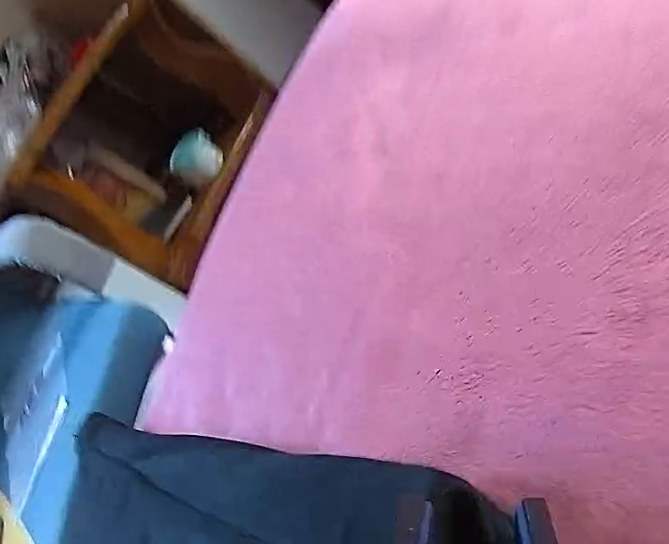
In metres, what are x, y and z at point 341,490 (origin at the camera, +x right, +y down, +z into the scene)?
(0.001, 0.071, 0.179)

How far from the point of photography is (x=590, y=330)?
0.520ft

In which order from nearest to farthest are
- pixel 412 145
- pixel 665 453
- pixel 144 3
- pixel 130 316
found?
pixel 665 453 → pixel 412 145 → pixel 130 316 → pixel 144 3

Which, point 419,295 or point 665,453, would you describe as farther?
point 419,295

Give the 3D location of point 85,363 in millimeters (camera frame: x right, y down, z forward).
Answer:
(-332, 105, 698)

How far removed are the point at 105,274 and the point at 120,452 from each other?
47.7 centimetres

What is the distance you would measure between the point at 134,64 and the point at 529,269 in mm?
1200

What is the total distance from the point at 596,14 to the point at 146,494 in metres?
0.307

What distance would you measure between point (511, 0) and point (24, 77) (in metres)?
1.220

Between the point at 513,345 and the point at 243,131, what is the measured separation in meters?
1.048

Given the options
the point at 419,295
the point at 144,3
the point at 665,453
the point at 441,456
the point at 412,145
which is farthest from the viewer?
the point at 144,3

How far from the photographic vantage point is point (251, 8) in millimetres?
1186

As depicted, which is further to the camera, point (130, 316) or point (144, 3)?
point (144, 3)

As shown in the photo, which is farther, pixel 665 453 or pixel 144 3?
pixel 144 3

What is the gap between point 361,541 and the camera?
163 mm

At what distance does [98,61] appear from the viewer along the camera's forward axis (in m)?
0.918

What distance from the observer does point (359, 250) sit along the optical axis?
25.1cm

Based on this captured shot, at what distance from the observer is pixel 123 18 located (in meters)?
0.948

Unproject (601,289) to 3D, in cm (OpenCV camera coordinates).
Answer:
(8.2, 0.4, 16.3)

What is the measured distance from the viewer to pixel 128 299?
0.720 m

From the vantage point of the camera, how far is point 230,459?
221 mm

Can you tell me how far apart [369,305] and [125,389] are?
48.3 centimetres

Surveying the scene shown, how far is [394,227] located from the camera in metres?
0.243
